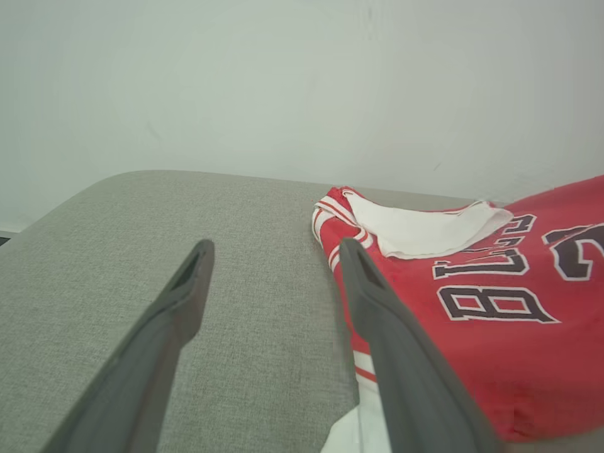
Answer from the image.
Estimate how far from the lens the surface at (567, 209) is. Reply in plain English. Its depth is about 277 mm.
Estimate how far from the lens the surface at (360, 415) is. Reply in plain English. Its depth is about 179 mm.
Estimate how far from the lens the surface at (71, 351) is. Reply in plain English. Its depth is about 190 mm.
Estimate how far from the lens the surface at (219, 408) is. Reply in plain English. Its depth is about 175 mm.
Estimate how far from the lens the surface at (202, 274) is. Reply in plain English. Its depth is about 90 mm.
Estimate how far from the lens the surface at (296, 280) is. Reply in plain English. Its depth is about 265 mm.
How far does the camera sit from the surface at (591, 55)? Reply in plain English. Somewhere near 550 mm.
